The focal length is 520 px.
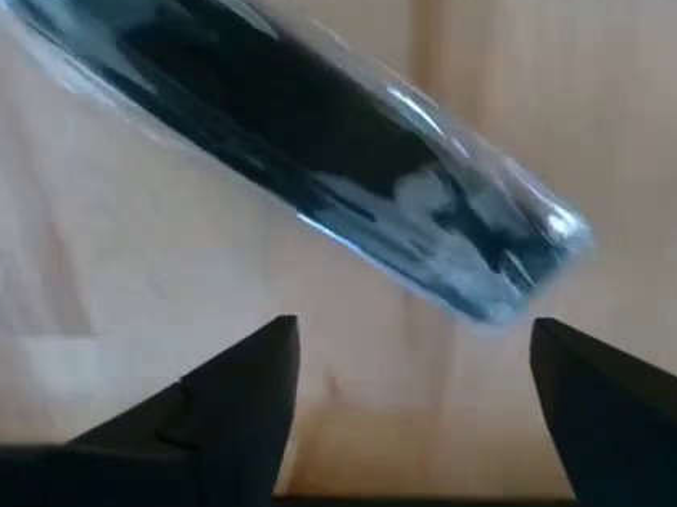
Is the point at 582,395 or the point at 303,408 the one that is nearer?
the point at 582,395

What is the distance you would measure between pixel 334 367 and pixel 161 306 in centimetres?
4.8

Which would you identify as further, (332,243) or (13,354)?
(13,354)

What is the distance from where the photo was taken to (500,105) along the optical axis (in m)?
0.104

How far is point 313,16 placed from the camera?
99mm

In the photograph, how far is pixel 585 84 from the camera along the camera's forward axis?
101 mm

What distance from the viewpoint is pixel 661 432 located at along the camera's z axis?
0.065 metres

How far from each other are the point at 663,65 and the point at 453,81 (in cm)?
4.1

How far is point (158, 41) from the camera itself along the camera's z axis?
0.101 m

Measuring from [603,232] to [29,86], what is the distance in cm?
12.7

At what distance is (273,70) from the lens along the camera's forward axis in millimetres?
102

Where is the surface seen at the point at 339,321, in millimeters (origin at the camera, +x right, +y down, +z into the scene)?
(0, 17, 135)

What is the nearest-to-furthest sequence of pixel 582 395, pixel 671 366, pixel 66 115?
pixel 582 395 < pixel 66 115 < pixel 671 366

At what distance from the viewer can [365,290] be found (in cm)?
12.9

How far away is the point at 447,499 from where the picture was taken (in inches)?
6.58

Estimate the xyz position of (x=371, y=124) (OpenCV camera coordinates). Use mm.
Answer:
(7, -26, 105)

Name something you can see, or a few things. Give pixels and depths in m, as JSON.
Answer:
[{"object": "navy tube", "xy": [294, 156], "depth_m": 0.109}]
